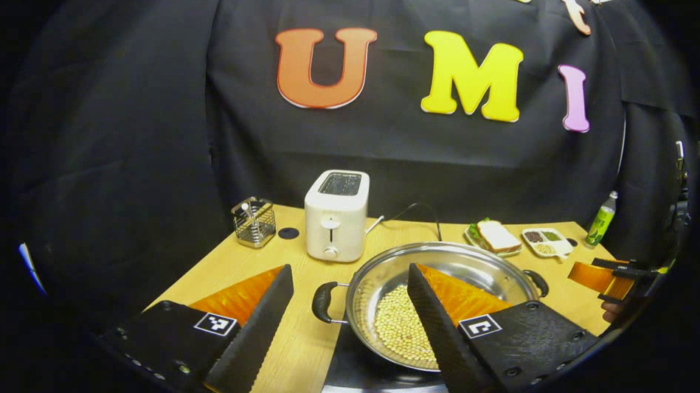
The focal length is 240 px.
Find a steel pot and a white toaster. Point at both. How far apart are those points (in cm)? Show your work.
Steel pot: pixel (399, 277), depth: about 32.1 cm
White toaster: pixel (335, 215), depth: about 41.0 cm
Gap in the image plane: about 13.9 cm
Depth gap = 41.0 - 32.1 = 8.9 cm
Total distance = sqrt(gap in the image plane^2 + depth gap^2) = sqrt(13.9^2 + 8.9^2) = 16.5 cm
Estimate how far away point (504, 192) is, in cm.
66.7
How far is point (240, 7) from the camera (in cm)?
55.7
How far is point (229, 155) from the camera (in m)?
0.699
